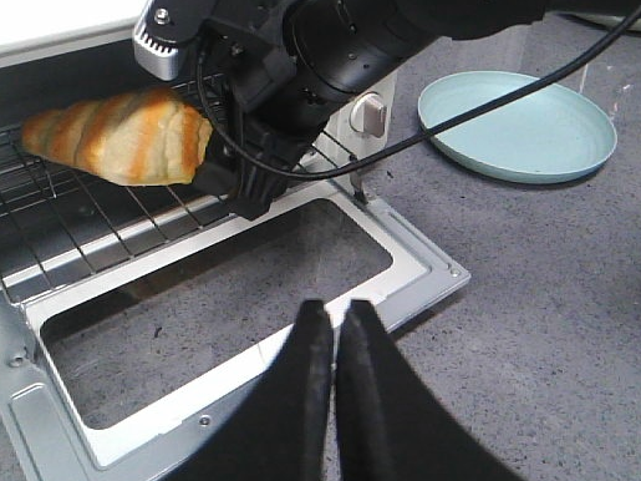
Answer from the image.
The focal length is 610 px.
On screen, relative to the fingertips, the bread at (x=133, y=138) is higher.
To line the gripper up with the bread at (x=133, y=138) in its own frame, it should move 12.6 centimeters left and 4.7 centimeters down.
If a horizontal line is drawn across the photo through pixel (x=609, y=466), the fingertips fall above it.
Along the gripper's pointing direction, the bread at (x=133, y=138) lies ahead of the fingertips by 27.8 centimeters.
